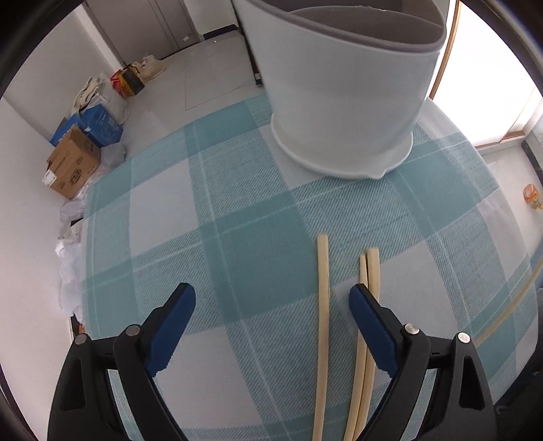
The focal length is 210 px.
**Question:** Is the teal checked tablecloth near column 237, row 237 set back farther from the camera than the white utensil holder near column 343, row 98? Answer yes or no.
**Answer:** yes

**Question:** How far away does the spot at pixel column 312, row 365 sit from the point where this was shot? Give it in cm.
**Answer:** 10.2 cm

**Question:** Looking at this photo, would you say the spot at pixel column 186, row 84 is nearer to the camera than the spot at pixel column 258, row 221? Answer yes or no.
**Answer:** no

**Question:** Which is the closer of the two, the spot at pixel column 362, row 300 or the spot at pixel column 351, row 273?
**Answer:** the spot at pixel column 362, row 300

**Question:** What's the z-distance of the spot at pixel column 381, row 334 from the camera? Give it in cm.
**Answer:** 7.0 cm

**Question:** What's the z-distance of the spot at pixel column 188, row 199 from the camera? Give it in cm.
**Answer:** 15.4 cm

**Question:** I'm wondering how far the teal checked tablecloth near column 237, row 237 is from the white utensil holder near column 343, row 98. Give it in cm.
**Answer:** 10.3 cm

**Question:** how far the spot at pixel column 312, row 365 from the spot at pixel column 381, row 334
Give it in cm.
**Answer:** 5.2 cm

